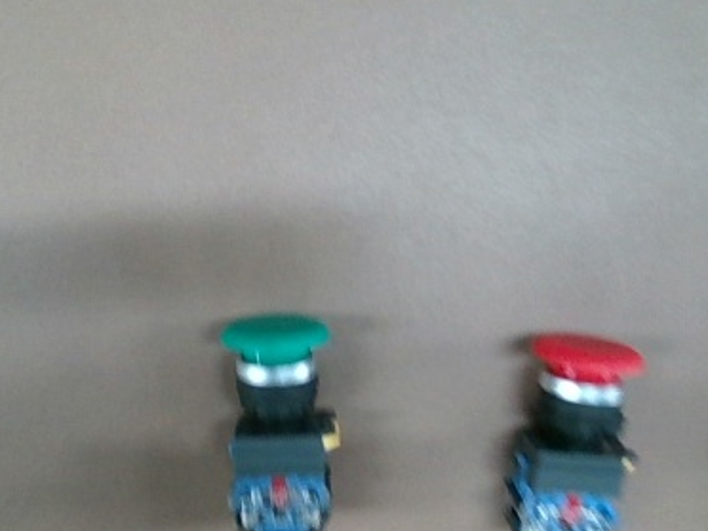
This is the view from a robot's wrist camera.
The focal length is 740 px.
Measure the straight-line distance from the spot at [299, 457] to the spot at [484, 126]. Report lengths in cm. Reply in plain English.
The segment joining the spot at [299, 457] and the spot at [484, 126] has a length of 13.4 centimeters.
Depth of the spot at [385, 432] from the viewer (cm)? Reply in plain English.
The distance between the lens and the spot at [385, 432] is 27.8 centimeters.
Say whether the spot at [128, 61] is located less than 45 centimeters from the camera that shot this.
Yep
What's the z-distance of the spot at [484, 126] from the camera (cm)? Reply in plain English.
The distance between the lens and the spot at [484, 126] is 26.9 centimeters.
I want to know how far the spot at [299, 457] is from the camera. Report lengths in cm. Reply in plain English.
From the look of it, the spot at [299, 457] is 25.0 centimeters from the camera.
